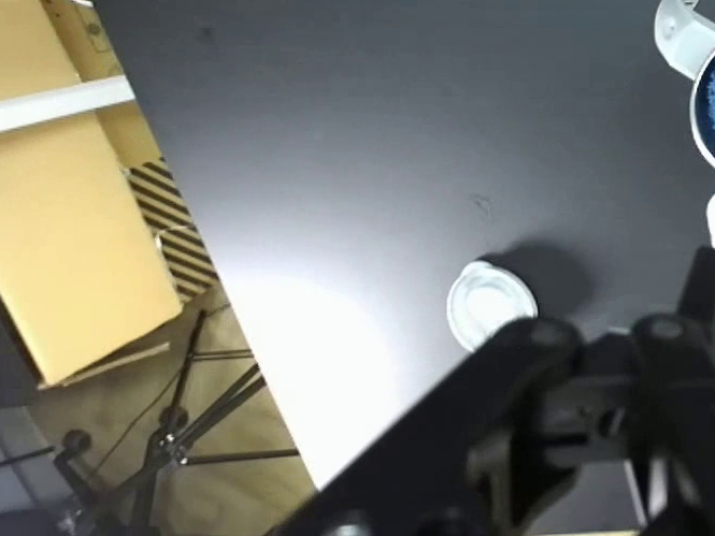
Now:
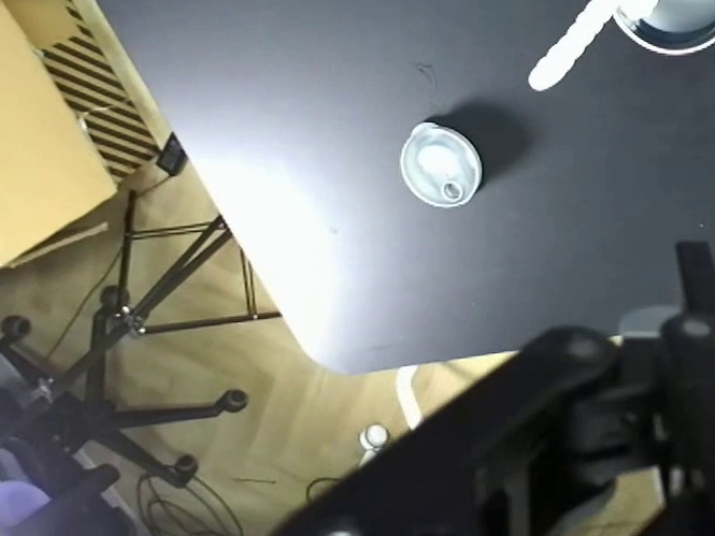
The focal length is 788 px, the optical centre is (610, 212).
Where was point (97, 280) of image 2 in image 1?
[152, 401]
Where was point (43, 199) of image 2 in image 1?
[105, 316]
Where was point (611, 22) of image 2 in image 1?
[692, 148]
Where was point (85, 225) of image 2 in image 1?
[145, 344]
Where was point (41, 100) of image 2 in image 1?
[121, 216]
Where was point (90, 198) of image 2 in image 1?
[154, 316]
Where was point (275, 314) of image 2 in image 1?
hidden
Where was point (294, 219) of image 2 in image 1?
[328, 363]
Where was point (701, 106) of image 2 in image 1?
out of view
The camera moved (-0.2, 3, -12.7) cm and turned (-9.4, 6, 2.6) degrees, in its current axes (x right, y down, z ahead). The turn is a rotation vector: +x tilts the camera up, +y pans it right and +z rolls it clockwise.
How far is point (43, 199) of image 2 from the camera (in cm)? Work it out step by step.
In image 1: (105, 316)
Lens distortion: small
Corrected for the turn = (105, 316) rotated by (9.4, -6, -2.6) degrees = (-11, 215)
Disparity in x = -11 - 43 = -54 px
Pixels from centre = -11 - 610 = -621 px
Depth = (focal length * move right - pixels from centre * move ahead) / disparity = (788 * (-0.2) - (-621) * (-12.7)) / (-54) = (-157.6 - 7886.7) / (-54) = -8044.3 / (-54) = 149.0 cm
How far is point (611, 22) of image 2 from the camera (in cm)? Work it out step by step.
In image 1: (692, 148)
Lens distortion: small
Corrected for the turn = (692, 148) rotated by (9.4, -6, -2.6) degrees = (604, 14)
Disparity in y = 14 - 22 = -8 px, too small to triangulate
Depth by eye ~ 74.5 cm
